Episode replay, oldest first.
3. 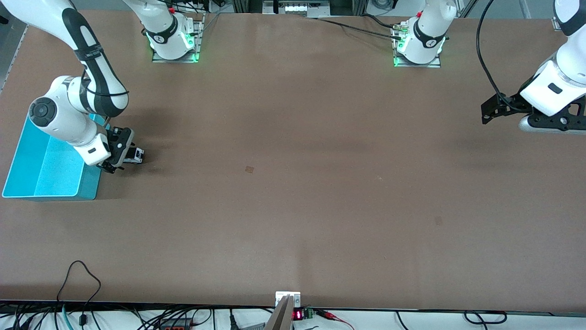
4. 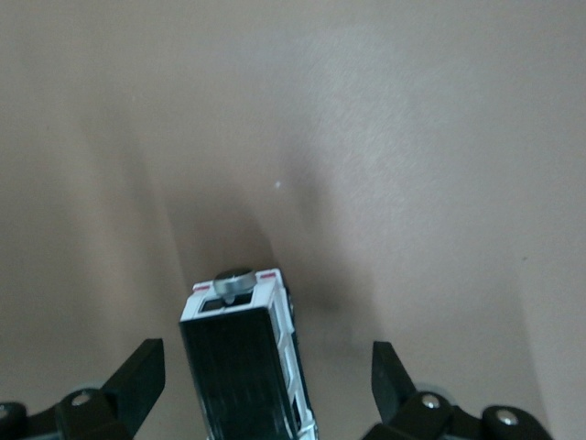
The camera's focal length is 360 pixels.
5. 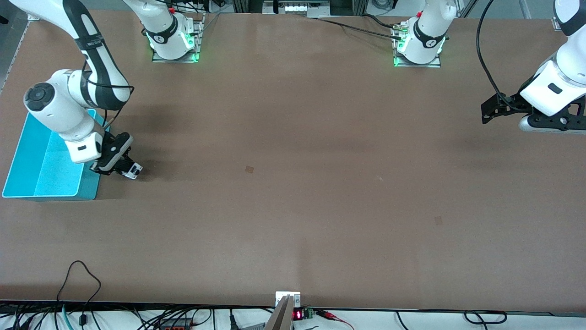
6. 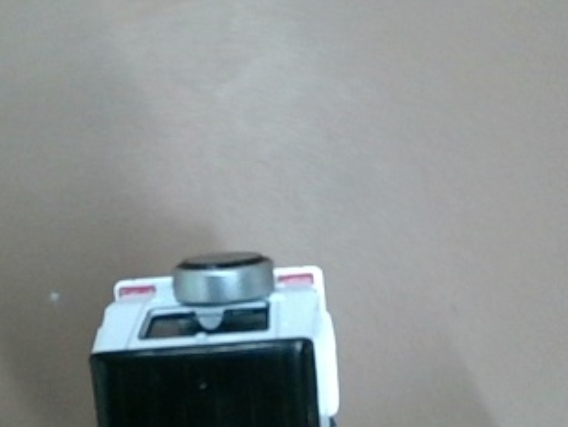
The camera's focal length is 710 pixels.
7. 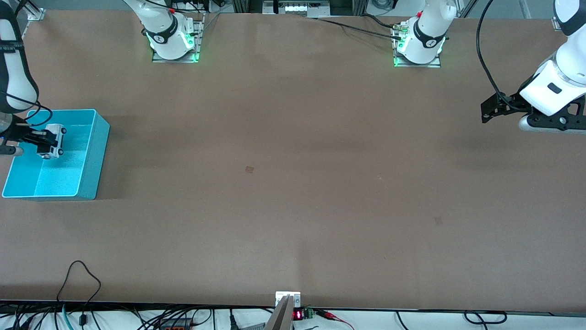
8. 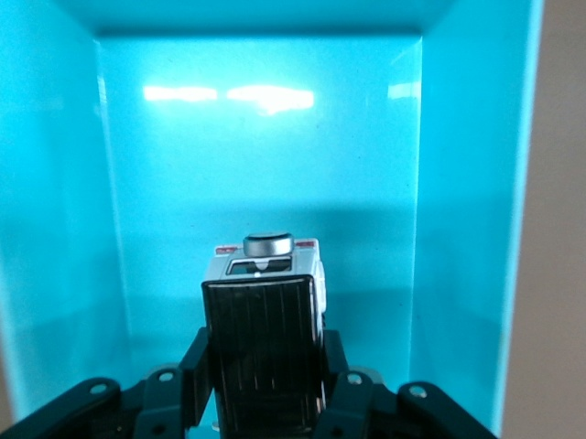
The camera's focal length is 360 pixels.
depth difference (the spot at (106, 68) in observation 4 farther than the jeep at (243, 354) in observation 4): 3 centimeters.
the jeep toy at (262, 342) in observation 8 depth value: 14 centimeters.
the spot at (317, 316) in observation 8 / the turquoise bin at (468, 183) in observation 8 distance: 12 centimeters.
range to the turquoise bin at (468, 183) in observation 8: 20 centimeters.
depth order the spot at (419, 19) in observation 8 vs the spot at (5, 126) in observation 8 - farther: The spot at (419, 19) in observation 8.
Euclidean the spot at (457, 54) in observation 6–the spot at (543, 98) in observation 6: 4 centimeters.
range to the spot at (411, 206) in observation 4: 20 centimeters.
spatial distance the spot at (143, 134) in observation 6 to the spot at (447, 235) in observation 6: 12 centimeters.
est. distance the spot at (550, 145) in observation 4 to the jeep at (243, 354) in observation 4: 20 centimeters.
